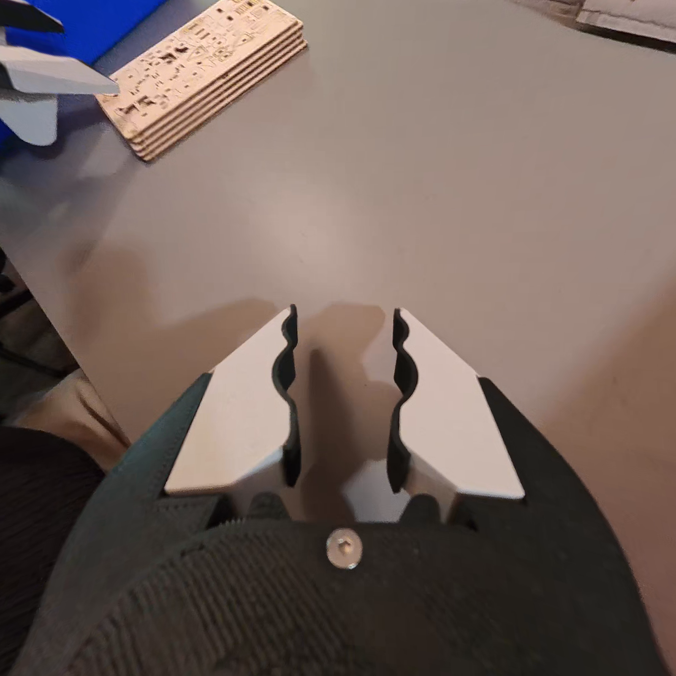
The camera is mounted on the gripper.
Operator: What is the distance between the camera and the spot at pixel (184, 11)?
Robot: Close to 0.314 meters.
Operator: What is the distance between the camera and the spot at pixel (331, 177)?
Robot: Close to 0.205 meters.
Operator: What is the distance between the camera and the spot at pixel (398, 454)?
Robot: Close to 0.074 meters.
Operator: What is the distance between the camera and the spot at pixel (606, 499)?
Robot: Close to 0.119 meters.
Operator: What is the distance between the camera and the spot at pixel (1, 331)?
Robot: Close to 1.225 meters.
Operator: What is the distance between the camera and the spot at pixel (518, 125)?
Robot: Close to 0.187 meters.
